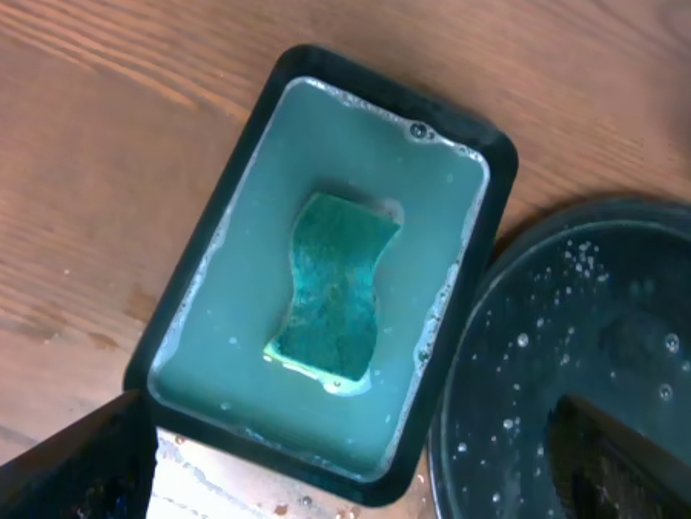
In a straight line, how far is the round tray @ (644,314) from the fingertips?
0.383 m
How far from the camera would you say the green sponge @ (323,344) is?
0.327 m
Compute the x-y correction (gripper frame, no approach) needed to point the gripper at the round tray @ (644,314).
Right: 0.234 m, down: 0.153 m
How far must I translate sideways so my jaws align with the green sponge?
Left: 0.019 m
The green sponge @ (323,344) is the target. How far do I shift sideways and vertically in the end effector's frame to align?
Left: 0.019 m, down: 0.131 m
